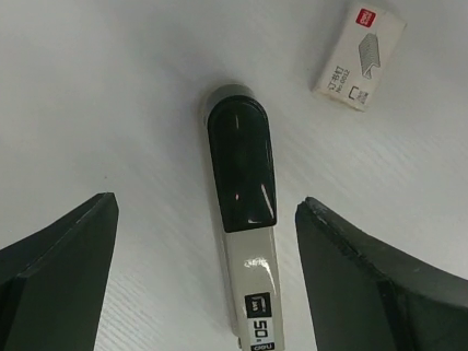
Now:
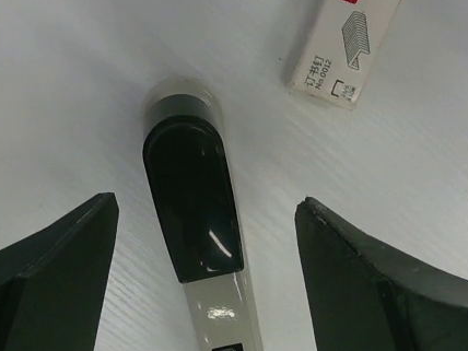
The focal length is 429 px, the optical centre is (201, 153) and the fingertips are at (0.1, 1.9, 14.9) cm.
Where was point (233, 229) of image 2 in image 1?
[272, 188]
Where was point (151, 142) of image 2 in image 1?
[215, 114]
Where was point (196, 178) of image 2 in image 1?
[247, 144]
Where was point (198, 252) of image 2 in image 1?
[243, 206]
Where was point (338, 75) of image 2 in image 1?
[354, 83]
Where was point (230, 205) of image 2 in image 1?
[271, 169]
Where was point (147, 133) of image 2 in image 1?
[208, 112]
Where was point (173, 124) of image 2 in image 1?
[232, 101]
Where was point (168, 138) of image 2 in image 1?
[229, 111]
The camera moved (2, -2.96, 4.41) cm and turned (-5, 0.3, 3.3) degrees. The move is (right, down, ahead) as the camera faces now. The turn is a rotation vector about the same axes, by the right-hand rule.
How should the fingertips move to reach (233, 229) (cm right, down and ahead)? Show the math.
Same point in image 1: (272, 188)
Lens distortion: small
Corrected for the turn = (272, 188) rotated by (5, -0.3, -3.3) degrees = (270, 146)
Parallax in y = 146 − 229 = -83 px
Pixels from centre = 146 − 153 = -7 px
Depth = (focal length × move down − pixels from centre × move ahead) / parallax = (429 × (-2.96) − (-7) × 4.41) / (-83) = (-1269.84 − (-30.87)) / (-83) = -1238.97 / (-83) = 14.9 cm
Right of the camera = (x − centre x) × depth / focal length = (233 − 201) × 14.9 / 429 = 1.1 cm
Down from the camera = (y − centre y) × depth / focal length = (229 − 153) × 14.9 / 429 = 2.6 cm
From the fingertips = (right, down, depth) − fingertips = (1.1, 2.6, 14.9) − (0.1, 1.9, 14.9) = (1.0, 0.7, 0.0) cm
Between the fingers? yes
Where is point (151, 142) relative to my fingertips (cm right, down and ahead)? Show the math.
Same point in image 1: (215, 114)
Lens distortion: small
Corrected for the turn = (215, 114) rotated by (5, -0.3, -3.3) degrees = (210, 75)
Parallax in y = 75 − 142 = -67 px
Pixels from centre = 75 − 153 = -78 px
Depth = (focal length × move down − pixels from centre × move ahead) / parallax = (429 × (-2.96) − (-78) × 4.41) / (-67) = (-1269.84 − (-343.98)) / (-67) = -925.86 / (-67) = 13.8 cm
Right of the camera = (x − centre x) × depth / focal length = (151 − 201) × 13.8 / 429 = -1.6 cm
Down from the camera = (y − centre y) × depth / focal length = (142 − 153) × 13.8 / 429 = -0.4 cm
From the fingertips = (right, down, depth) − fingertips = (-1.6, -0.4, 13.8) − (0.1, 1.9, 14.9) = (-1.7, -2.3, -1.1) cm
Between the fingers? no
